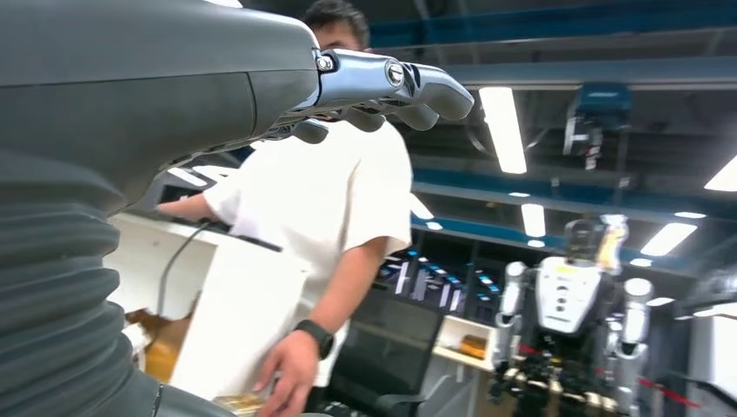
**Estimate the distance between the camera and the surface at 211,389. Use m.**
0.517 metres

